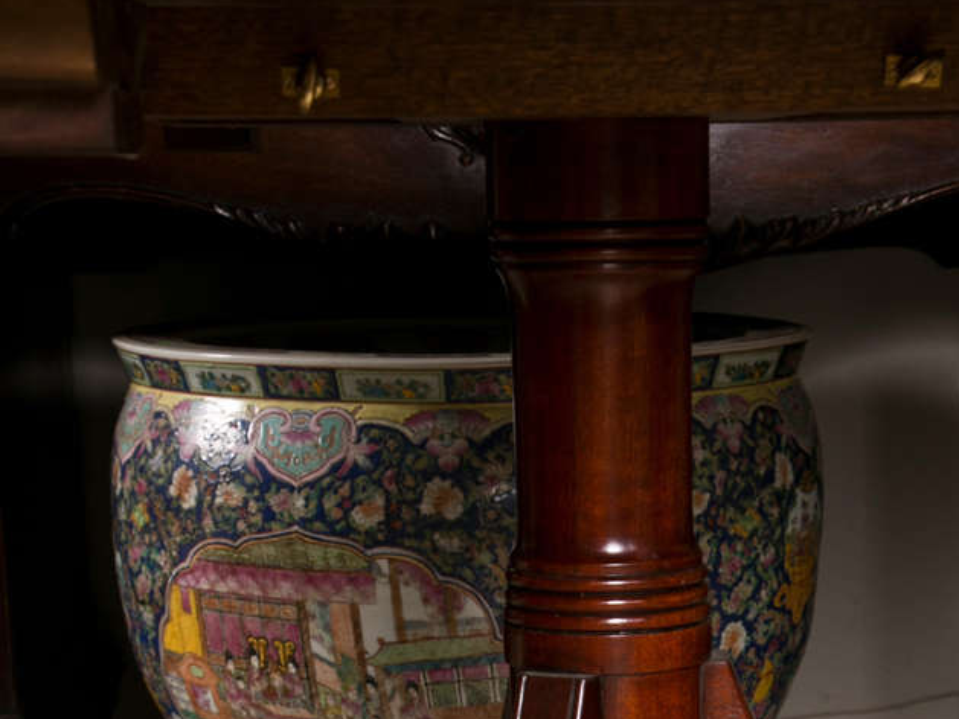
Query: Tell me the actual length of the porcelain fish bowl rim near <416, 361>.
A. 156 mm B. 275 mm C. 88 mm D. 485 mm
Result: D. 485 mm
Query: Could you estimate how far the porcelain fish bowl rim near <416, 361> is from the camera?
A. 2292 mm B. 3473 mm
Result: A. 2292 mm
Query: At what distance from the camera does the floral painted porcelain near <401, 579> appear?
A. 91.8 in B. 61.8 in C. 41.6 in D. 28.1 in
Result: A. 91.8 in
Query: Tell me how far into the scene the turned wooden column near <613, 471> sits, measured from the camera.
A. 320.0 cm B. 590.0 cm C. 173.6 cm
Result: C. 173.6 cm
